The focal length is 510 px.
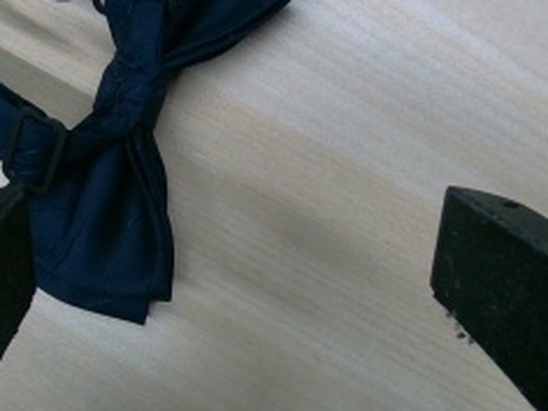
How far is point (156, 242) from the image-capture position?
5.29 inches

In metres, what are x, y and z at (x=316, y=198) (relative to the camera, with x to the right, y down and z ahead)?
(0.011, -0.002, 0.144)

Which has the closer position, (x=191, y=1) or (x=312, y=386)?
(x=191, y=1)

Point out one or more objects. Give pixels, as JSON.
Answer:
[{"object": "dark navy bow tie", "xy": [128, 124]}]

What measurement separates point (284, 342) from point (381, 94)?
2.92 inches

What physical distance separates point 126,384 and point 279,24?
0.112 meters

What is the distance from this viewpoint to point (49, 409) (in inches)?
5.63

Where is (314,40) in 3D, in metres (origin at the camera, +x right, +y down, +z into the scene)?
(0.011, -0.045, 0.140)

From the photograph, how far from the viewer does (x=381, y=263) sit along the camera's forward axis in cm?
14.8

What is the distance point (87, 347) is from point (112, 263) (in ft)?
0.096

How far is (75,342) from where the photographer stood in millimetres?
142

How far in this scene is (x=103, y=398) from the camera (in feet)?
0.473

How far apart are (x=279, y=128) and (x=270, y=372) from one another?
6.9cm

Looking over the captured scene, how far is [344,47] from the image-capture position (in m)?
0.141

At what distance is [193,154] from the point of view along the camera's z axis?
0.460 ft

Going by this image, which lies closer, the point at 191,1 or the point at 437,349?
the point at 191,1

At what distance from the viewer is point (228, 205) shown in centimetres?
14.2
